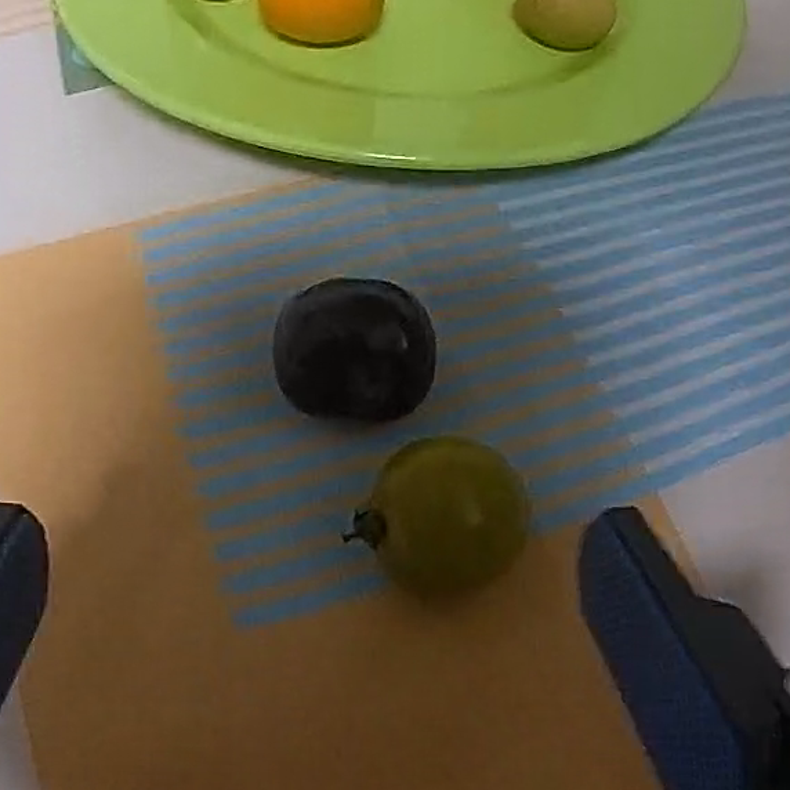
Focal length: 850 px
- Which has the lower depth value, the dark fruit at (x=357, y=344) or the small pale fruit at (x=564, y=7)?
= dark fruit
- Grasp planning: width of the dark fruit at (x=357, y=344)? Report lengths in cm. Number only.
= 3.0
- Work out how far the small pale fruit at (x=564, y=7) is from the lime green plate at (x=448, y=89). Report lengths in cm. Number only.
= 4.2
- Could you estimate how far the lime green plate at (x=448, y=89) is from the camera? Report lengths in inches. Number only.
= 8.7
